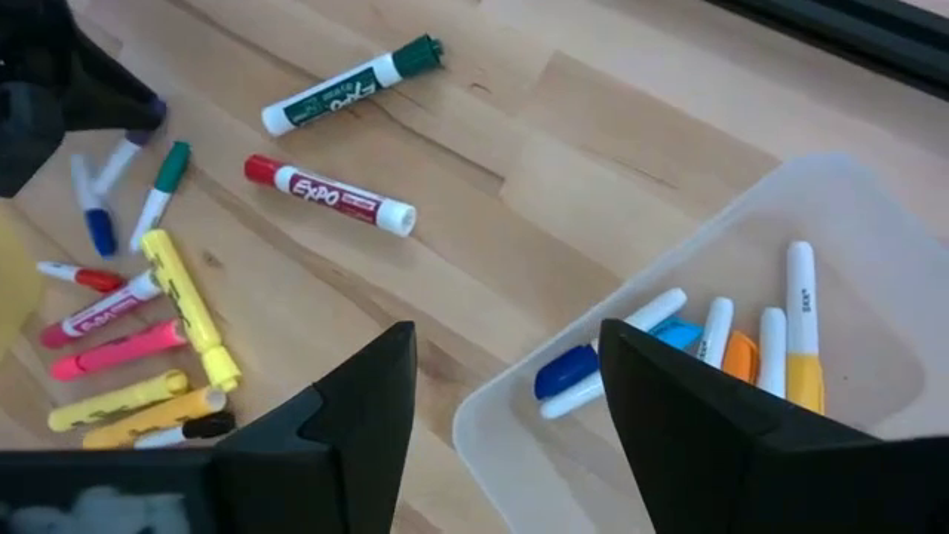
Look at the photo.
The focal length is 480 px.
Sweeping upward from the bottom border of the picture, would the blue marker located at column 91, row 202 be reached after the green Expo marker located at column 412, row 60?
No.
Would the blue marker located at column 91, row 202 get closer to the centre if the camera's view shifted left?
Yes.
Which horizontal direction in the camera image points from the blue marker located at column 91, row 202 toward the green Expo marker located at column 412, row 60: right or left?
Right.
